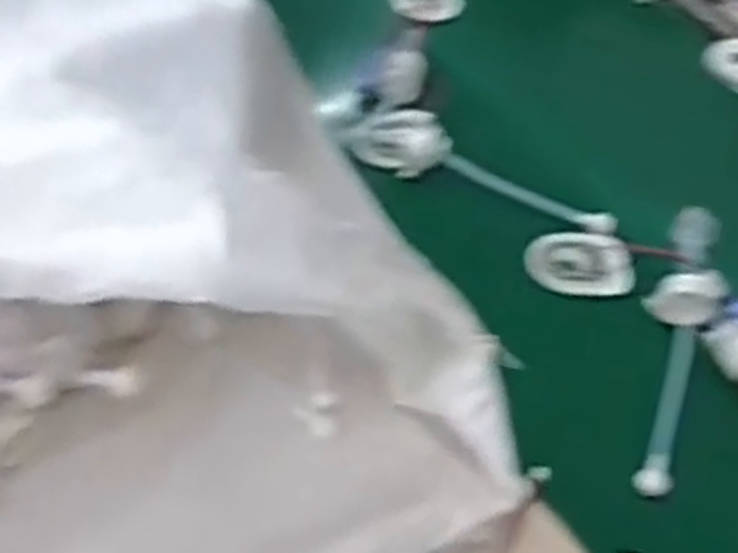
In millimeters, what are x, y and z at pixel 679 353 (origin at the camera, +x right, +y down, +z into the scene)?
(174, 43, 598)

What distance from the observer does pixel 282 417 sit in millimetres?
543

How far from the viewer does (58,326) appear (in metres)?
0.473

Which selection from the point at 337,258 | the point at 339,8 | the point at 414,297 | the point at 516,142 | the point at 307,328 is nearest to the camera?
the point at 337,258

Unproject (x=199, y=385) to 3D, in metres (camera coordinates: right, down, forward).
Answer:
(-0.086, 0.056, 0.547)

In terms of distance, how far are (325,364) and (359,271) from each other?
0.129 meters

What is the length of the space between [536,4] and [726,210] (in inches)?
11.04

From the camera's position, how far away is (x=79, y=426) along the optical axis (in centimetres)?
52.3

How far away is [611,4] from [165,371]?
2.226 ft

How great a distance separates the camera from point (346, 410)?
54.7 cm

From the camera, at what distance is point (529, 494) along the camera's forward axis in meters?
0.512

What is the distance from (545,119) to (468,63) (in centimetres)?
10.0

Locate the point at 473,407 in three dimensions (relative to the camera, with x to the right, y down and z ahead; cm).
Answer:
(4.9, 6.1, 49.9)

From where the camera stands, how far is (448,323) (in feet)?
1.637

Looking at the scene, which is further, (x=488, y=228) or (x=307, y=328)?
(x=488, y=228)

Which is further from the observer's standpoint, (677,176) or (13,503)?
(677,176)

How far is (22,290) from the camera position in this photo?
336 mm

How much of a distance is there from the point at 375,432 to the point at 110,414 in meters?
0.132

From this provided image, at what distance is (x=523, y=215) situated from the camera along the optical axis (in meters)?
0.689

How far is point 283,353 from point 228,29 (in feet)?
0.589

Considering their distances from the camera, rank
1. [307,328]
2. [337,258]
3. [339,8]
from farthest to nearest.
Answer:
[339,8], [307,328], [337,258]

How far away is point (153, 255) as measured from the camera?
0.352 meters
